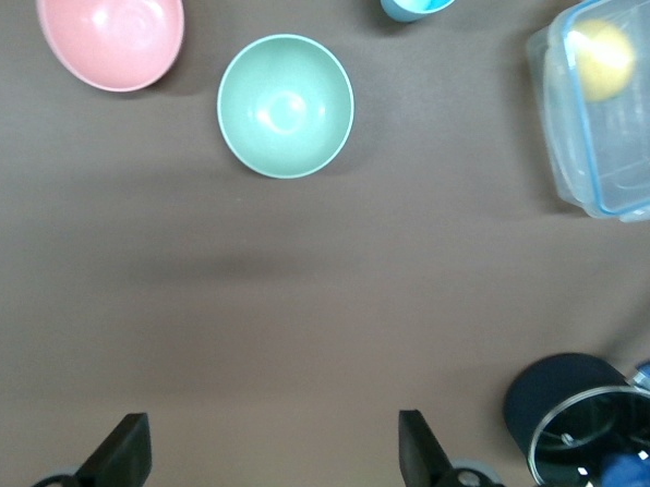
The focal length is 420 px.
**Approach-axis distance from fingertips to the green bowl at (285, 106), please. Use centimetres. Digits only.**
32.3

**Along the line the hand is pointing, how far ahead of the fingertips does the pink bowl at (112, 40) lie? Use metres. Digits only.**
0.311

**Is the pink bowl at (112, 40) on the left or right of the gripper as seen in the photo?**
left

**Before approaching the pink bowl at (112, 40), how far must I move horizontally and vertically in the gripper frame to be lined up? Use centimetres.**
left: 18.8, then up: 26.1

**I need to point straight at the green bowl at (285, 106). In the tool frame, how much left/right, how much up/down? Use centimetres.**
left: 0.7, then up: 19.6

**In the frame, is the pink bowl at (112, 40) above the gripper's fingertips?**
yes

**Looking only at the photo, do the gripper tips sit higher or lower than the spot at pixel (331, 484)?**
higher

